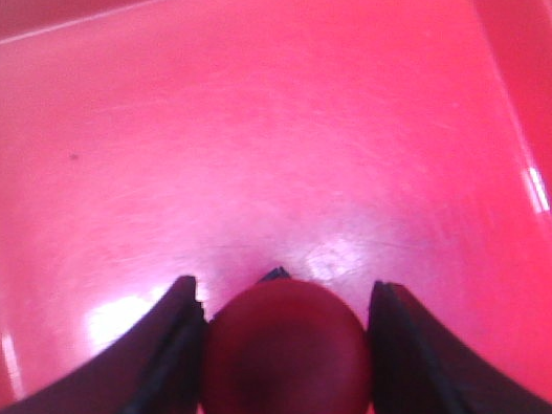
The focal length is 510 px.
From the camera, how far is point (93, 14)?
21.0cm

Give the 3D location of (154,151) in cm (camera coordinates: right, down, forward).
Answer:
(-4.7, -2.2, 20.2)

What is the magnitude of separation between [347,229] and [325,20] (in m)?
0.09

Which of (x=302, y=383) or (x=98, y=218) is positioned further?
(x=98, y=218)

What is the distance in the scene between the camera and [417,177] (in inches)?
7.90

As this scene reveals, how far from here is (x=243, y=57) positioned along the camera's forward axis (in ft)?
0.69

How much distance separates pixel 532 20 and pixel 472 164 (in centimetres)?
5.6

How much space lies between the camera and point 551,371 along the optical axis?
0.616ft

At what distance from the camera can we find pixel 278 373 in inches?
4.19

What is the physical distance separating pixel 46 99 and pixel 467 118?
16.7 cm

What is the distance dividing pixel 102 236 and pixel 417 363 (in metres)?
0.14

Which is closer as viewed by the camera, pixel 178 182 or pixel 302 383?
pixel 302 383

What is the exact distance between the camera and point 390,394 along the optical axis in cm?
10.5

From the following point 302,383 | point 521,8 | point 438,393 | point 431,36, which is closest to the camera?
point 438,393

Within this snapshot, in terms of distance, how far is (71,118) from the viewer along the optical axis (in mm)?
204

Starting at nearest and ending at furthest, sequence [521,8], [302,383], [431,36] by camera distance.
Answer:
1. [302,383]
2. [521,8]
3. [431,36]

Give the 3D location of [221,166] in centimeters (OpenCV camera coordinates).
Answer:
(-2.1, -1.6, 20.2)

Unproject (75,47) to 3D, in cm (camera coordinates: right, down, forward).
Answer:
(-8.0, -6.4, 20.9)

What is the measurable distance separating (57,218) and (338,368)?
5.30 inches

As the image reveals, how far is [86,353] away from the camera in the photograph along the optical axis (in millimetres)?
188

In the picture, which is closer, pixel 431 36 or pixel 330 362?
pixel 330 362

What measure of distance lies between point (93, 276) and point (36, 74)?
0.274 ft

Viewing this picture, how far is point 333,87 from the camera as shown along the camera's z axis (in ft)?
0.68
